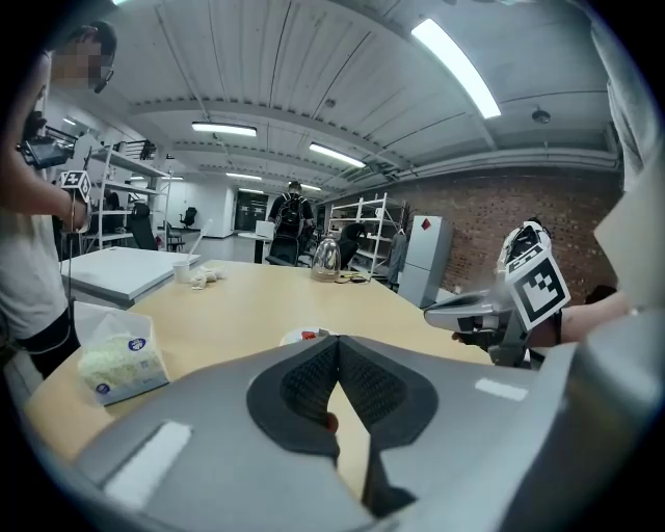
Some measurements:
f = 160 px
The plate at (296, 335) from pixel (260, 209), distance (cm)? 549.5 centimeters
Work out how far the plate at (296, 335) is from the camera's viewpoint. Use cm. 33.6 centimeters
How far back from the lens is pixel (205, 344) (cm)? 24.3 centimeters
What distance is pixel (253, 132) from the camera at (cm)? 196.9 centimeters
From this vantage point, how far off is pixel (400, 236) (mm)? 2819 millimeters
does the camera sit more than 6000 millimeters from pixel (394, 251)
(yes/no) No
